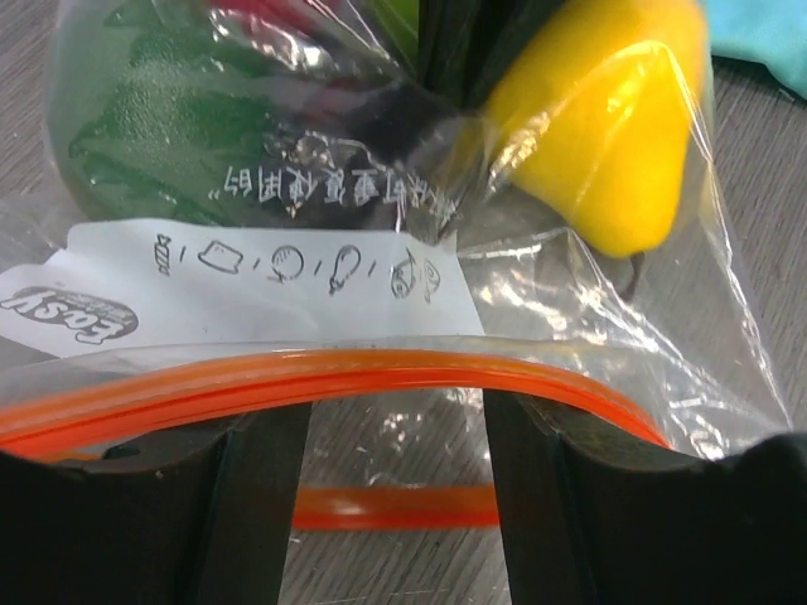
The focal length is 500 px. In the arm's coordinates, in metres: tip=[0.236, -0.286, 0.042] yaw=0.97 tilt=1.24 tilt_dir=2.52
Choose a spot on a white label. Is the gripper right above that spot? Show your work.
White label: at (144, 282)
Spot straight below the gripper: (396, 360)
Gap right in the picture ≈ -0.062 m
Gap up in the picture ≈ 0.009 m
Picture right, in the arm's axes = (cos(yaw), sin(yaw)) = (cos(0.97), sin(0.97)) = (0.565, 0.825)
Picture up, in the arm's axes = (-sin(yaw), cos(yaw)) = (-0.825, 0.565)
Move = gap right × picture right + gap up × picture up = -0.062 × (0.565, 0.825) + 0.009 × (-0.825, 0.565) = (-0.042, -0.046) m
Goal = tip + move = (0.236, -0.286) + (-0.042, -0.046) = (0.194, -0.332) m
Length of the move = √((-0.042)² + (-0.046)²) = 0.062 m
Lined up (within 0.02 m)? 0.062 ≥ 0.02, so no
